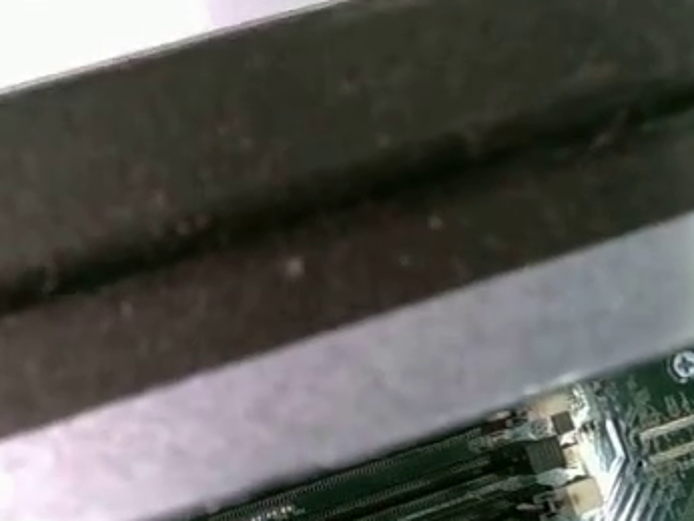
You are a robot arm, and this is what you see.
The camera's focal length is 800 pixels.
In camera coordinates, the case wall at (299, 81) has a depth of 3.2 cm.
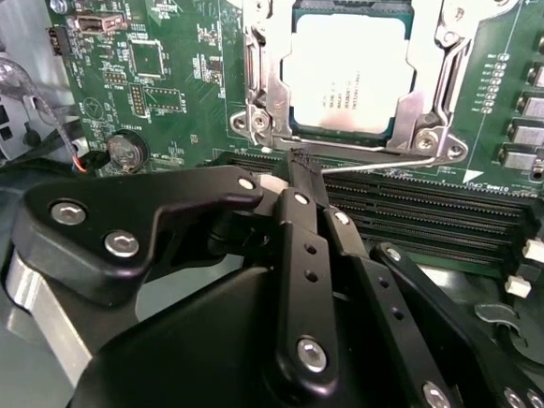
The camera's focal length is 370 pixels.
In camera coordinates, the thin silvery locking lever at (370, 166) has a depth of 16.4 cm.
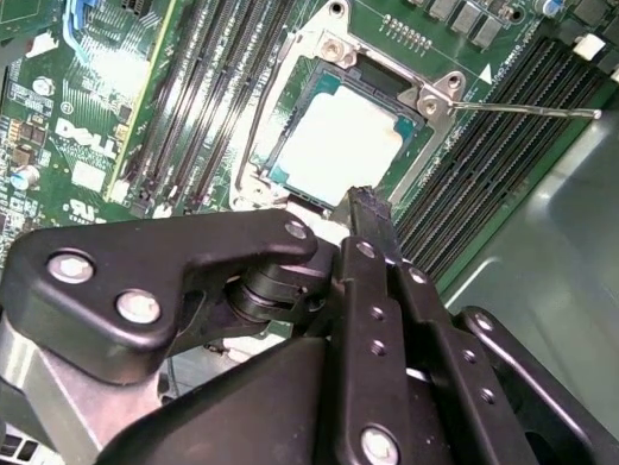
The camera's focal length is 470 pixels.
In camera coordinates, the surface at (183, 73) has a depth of 19.1 cm.
